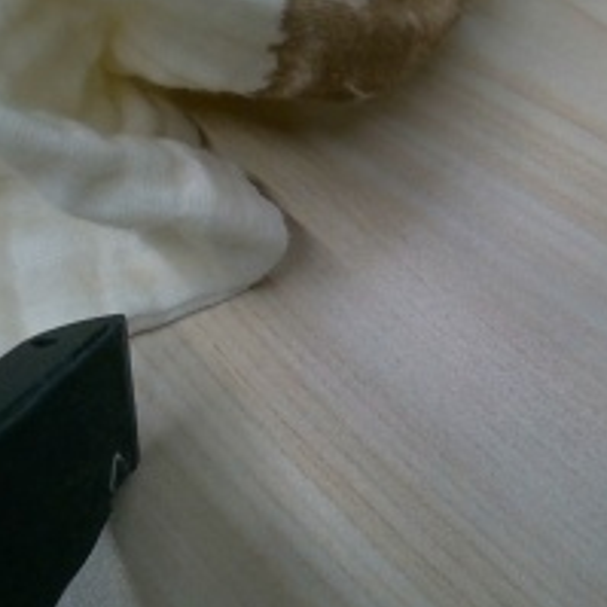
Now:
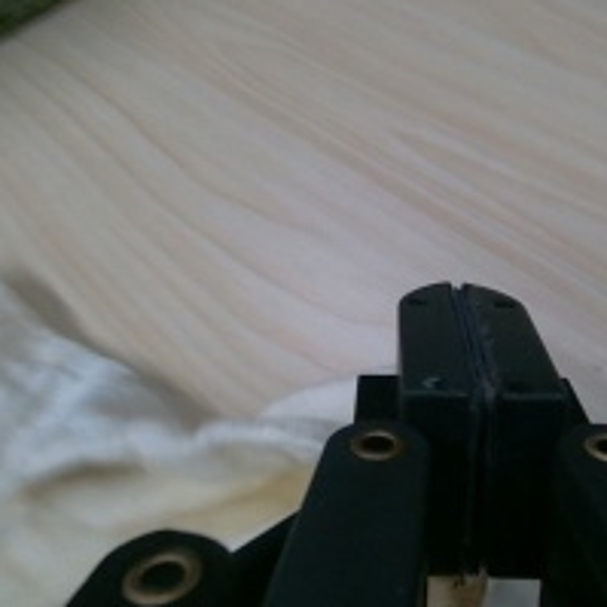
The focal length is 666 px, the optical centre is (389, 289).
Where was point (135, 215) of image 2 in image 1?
out of view
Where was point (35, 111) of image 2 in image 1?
out of view
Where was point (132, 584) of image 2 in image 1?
on the gripper
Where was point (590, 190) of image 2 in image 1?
out of view
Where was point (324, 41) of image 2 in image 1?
out of view
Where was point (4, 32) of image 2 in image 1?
out of view
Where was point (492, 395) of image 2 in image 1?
on the gripper
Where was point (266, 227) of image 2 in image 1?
out of view
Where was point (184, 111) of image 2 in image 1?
out of view
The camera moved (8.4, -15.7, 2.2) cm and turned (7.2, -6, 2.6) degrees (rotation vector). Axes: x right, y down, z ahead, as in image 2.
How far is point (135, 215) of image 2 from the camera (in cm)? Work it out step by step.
Same point in image 1: out of view, so can't triangulate
Estimated depth ≈ 22.3 cm
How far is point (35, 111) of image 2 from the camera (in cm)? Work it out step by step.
Same point in image 1: out of view, so can't triangulate
Estimated depth ≈ 26.3 cm
